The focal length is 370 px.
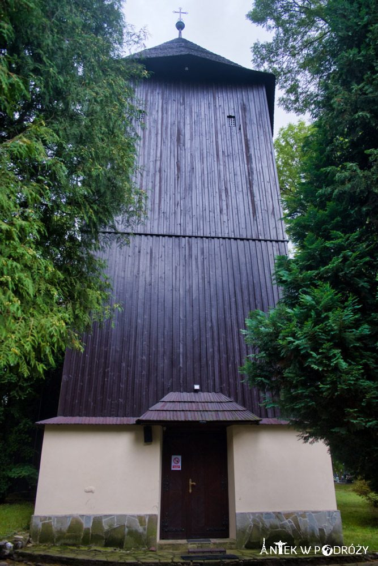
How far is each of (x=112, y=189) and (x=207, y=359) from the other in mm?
4373

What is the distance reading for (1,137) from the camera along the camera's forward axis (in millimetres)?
4637

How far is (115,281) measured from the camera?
873 centimetres

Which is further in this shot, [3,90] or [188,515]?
[188,515]

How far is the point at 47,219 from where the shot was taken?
5.08 meters

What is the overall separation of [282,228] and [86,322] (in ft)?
20.7

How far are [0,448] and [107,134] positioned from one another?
8363 mm

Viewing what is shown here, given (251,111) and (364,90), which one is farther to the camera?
(251,111)

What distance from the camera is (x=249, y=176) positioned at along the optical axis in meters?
10.4

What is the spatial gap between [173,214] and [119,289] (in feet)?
8.27

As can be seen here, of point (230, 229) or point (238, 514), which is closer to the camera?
point (238, 514)

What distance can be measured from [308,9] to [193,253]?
647 cm

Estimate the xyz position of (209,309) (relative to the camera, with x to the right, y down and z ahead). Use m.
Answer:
(0.49, 0.64, 8.74)

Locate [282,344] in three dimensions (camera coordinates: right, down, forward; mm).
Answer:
(1195, 786, 4684)

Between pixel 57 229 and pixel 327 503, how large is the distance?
708 cm

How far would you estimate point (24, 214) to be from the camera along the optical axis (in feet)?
14.1

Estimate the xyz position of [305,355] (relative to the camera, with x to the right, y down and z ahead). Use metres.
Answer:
(1.46, 0.91, 4.61)

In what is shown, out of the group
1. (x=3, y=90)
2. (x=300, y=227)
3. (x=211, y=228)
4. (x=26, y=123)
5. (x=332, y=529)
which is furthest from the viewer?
(x=211, y=228)

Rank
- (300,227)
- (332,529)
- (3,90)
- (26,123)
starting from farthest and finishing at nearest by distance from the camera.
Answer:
(332,529) > (300,227) > (26,123) > (3,90)

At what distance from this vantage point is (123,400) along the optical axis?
769 centimetres

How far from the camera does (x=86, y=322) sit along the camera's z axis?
546 cm

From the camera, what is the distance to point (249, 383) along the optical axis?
5.45 meters

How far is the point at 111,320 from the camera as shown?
7332 mm
